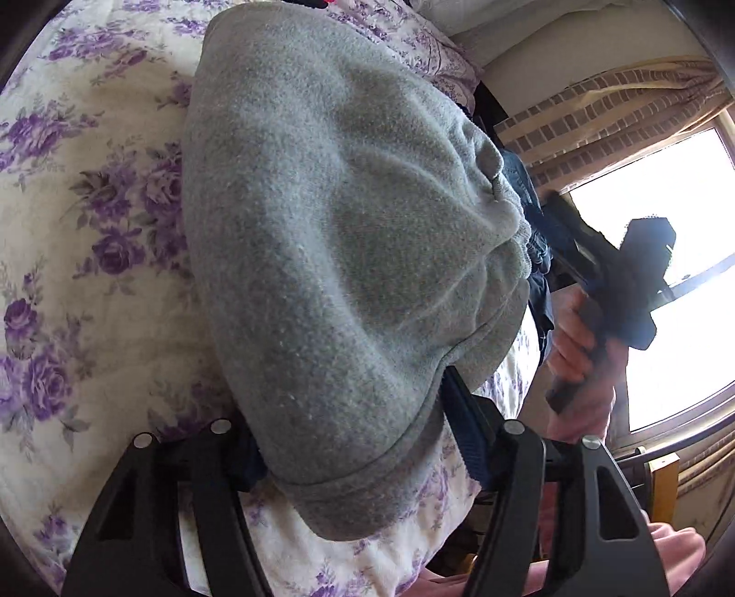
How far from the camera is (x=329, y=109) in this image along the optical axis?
0.094m

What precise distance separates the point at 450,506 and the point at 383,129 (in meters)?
0.218

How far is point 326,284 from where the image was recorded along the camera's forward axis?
81 millimetres

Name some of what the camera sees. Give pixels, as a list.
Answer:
- floral bedspread (92,239)

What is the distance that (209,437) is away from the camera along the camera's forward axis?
0.070 meters

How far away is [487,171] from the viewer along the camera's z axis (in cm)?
18.5

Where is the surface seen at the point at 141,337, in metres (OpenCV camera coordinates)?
(-0.073, 0.011, 0.071)

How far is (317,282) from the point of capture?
7.7 centimetres

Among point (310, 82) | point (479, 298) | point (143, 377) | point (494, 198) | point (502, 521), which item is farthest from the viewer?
point (494, 198)

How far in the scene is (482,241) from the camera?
0.417 ft

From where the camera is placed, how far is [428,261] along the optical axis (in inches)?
4.28

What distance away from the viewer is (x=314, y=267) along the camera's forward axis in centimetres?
7.8

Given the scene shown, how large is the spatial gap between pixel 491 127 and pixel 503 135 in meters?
0.076

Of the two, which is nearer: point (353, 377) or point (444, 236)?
point (353, 377)

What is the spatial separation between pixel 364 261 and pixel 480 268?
0.066 metres

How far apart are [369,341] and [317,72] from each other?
4.40 inches

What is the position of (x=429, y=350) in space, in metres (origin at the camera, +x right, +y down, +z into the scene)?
(0.026, 0.019, 0.110)

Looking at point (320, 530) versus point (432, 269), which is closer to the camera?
point (320, 530)
